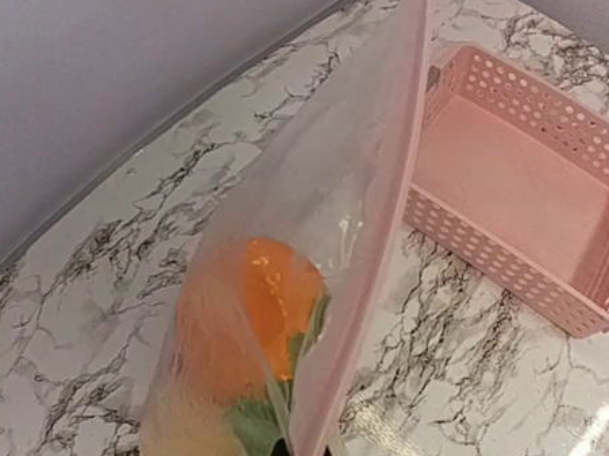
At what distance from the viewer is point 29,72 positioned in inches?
15.28

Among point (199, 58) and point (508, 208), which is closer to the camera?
point (508, 208)

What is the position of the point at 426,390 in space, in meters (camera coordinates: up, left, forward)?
(-0.147, -0.110, 0.386)

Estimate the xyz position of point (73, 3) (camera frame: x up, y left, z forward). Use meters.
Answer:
(0.223, 0.230, 0.376)

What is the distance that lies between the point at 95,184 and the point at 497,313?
482mm

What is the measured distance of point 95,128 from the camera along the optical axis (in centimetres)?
49.9

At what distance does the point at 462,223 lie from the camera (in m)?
0.379

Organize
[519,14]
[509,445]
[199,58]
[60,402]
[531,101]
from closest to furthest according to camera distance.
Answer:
1. [509,445]
2. [60,402]
3. [531,101]
4. [199,58]
5. [519,14]

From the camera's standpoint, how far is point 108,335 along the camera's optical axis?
1.428 ft

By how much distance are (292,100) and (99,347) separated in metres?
0.366

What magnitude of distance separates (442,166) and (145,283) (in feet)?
1.136

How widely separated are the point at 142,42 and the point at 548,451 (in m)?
0.599

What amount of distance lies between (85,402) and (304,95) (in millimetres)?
436

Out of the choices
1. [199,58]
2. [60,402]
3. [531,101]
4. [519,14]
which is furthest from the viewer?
[519,14]

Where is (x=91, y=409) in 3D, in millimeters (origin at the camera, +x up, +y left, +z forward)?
(-184, 214, 400)

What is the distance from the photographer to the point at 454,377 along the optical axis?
38.9 cm

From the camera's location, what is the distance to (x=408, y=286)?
0.433m

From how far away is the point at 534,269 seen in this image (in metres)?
0.348

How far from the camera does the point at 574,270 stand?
0.418m

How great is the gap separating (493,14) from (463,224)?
1.401 ft

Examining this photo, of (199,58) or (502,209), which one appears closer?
(502,209)

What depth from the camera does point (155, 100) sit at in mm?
540

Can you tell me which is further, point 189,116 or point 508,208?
point 189,116
